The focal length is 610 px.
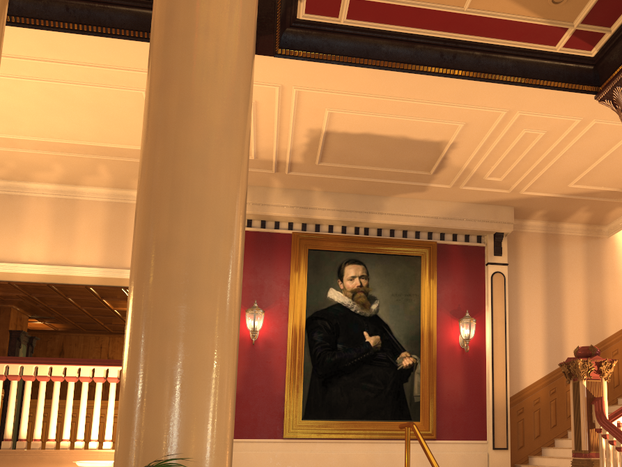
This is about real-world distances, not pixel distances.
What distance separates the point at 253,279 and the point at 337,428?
2842 millimetres

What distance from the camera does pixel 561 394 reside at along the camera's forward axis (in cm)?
1020

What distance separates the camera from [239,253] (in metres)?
2.04

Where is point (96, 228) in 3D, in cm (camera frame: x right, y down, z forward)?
(-351, -4, 1057)

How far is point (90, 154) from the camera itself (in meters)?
9.59

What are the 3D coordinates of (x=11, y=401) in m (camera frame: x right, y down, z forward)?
(-2.87, 1.63, 5.98)

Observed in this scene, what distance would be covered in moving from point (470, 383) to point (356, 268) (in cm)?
280

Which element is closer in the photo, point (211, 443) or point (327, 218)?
point (211, 443)

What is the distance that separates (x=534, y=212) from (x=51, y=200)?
823 centimetres

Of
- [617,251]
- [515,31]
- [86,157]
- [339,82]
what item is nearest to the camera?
[515,31]

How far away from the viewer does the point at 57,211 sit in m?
10.6

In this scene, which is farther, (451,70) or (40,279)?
(40,279)

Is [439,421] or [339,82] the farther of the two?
[439,421]

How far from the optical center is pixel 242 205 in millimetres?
2091

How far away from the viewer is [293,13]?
20.5 feet

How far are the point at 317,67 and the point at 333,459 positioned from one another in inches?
229

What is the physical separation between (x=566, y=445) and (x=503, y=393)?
1395 millimetres

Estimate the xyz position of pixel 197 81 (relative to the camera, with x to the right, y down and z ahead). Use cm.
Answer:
(-36, -47, 209)

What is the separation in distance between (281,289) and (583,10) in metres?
6.05

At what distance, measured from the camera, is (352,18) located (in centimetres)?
630

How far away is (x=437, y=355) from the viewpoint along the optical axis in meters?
10.0

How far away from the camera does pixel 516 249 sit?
11.1 m

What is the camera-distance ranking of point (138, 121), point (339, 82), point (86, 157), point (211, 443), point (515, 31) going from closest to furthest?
point (211, 443) → point (515, 31) → point (339, 82) → point (138, 121) → point (86, 157)
